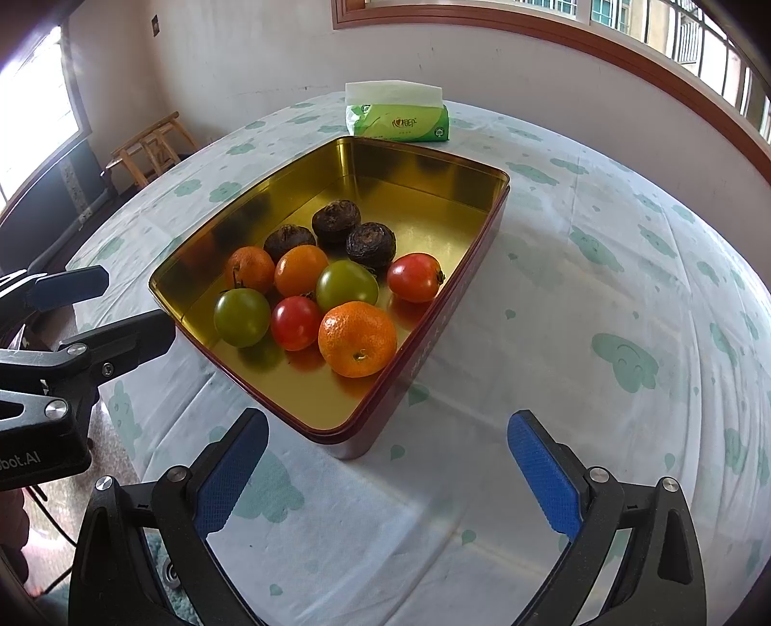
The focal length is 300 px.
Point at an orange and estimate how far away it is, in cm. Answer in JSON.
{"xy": [357, 335], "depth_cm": 14.1}
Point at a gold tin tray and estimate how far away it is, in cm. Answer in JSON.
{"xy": [440, 203], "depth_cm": 25.8}
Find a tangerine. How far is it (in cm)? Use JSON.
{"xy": [250, 268], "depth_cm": 17.6}
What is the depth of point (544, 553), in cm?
10.3
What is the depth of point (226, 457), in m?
0.074
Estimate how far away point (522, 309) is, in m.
0.190
